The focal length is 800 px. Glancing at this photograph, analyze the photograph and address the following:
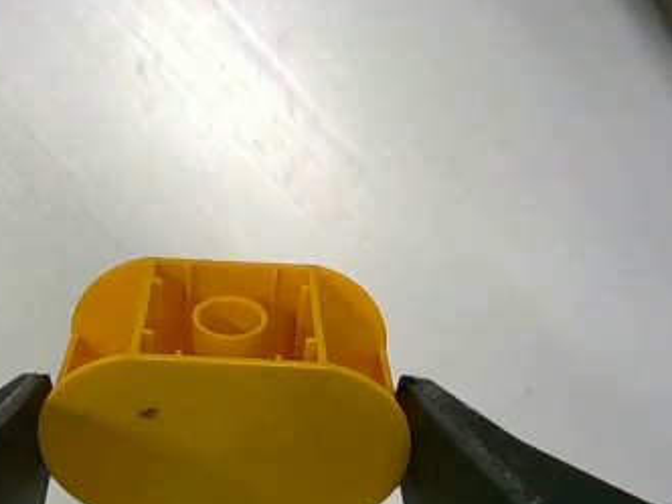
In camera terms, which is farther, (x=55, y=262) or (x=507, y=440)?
(x=55, y=262)

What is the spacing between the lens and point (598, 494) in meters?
0.092

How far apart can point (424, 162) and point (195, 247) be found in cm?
9.9

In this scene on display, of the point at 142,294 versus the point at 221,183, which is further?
the point at 221,183

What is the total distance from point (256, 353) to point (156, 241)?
0.186 m

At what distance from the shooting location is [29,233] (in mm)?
308

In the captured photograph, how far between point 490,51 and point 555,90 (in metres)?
0.031

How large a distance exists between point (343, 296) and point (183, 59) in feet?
0.677

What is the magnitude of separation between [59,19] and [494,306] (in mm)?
214

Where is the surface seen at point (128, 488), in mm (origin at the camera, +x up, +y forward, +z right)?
(-41, 134, -36)

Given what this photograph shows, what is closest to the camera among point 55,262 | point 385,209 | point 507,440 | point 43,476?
point 507,440

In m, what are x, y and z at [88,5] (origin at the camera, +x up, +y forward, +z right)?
(0.104, 0.327, -0.104)

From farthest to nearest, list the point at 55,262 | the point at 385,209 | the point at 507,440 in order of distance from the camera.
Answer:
1. the point at 385,209
2. the point at 55,262
3. the point at 507,440

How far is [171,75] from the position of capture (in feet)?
1.071

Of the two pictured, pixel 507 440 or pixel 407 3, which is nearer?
pixel 507 440

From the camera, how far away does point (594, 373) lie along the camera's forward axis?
0.330 m

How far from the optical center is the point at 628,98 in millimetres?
352

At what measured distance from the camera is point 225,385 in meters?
0.124

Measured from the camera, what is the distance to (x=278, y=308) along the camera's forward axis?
0.152 meters

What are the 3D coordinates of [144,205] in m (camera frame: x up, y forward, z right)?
(0.019, 0.316, -0.077)

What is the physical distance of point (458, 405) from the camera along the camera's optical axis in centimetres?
12.7

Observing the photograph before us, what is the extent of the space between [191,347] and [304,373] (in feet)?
0.104

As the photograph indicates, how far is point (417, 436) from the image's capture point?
13.0cm
